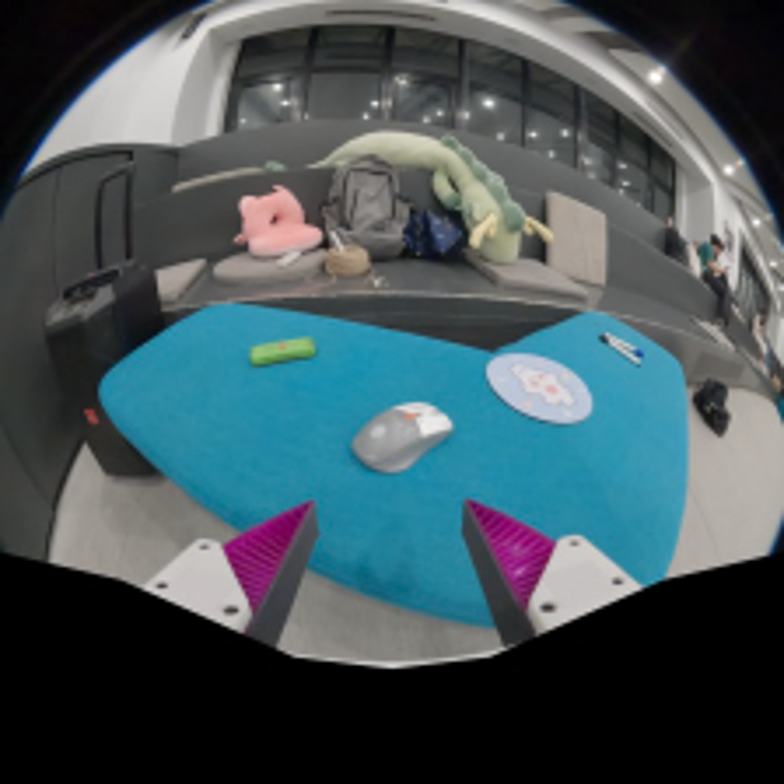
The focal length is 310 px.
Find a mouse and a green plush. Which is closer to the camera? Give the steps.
Mouse: pixel (404, 435), depth ≈ 33.1 cm
Green plush: pixel (439, 176), depth ≈ 106.5 cm
Comparison: 33.1 < 106.5
Closer: mouse
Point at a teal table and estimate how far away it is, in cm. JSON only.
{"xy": [211, 421], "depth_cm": 36.6}
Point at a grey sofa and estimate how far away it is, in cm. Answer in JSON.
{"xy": [211, 211], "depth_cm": 99.1}
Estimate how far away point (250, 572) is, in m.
0.088
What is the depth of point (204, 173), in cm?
120.4
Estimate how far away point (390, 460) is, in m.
0.324
